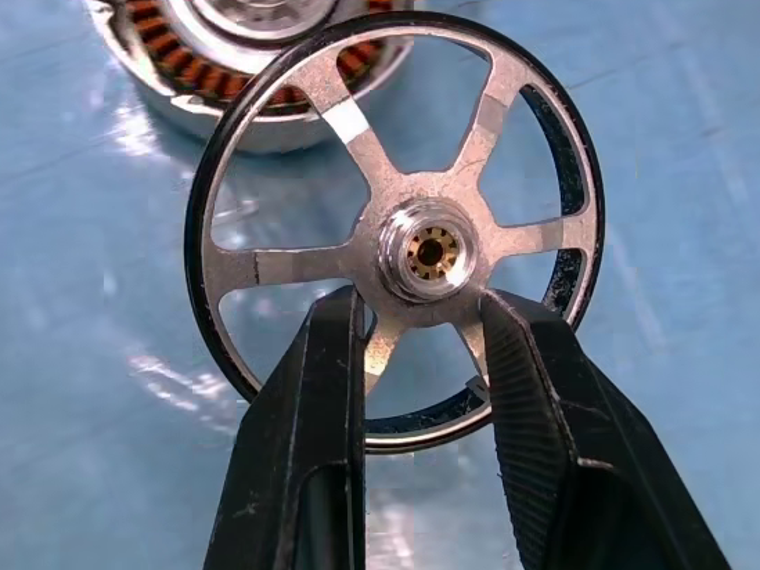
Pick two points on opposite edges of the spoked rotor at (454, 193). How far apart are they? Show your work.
Real size ~ 7.7 cm
Endpoints: (187, 221), (600, 179)
Size in the image = sqrt((600 - 187)**2 + (221 - 179)**2) = 415 px
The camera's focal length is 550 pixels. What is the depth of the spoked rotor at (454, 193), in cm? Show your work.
Depth = focal length * real size / size in the image = 550 * 7.7 / 415 = 10.2 cm
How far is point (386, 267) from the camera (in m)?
0.096
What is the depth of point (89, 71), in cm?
16.7
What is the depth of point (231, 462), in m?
0.064
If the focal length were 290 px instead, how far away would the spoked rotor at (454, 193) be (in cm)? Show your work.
Depth = focal length * real size / size in the image = 290 * 7.7 / 415 = 5.4 cm
